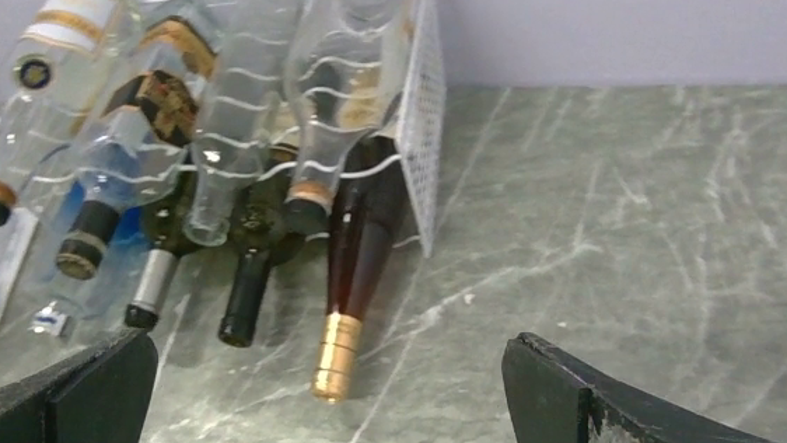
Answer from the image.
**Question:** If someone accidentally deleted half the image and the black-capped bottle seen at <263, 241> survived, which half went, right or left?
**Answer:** Right.

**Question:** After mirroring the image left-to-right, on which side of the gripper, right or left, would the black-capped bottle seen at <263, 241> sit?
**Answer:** Right.

